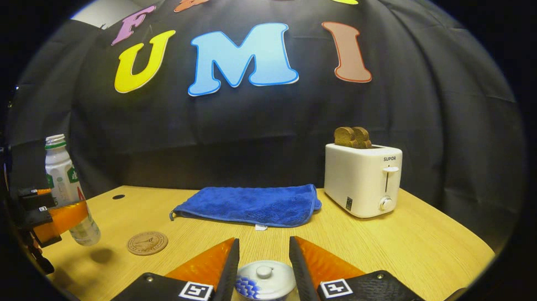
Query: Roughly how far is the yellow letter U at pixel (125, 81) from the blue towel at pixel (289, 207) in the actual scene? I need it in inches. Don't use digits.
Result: thirty-two inches
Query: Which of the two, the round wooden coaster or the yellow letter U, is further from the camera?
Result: the yellow letter U
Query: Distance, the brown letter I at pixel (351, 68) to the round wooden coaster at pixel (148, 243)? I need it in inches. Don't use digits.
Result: thirty-three inches
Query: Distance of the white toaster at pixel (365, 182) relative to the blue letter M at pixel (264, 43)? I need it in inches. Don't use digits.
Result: twenty-three inches
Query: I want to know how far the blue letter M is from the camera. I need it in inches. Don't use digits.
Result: nineteen inches
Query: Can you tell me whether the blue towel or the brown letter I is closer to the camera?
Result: the blue towel
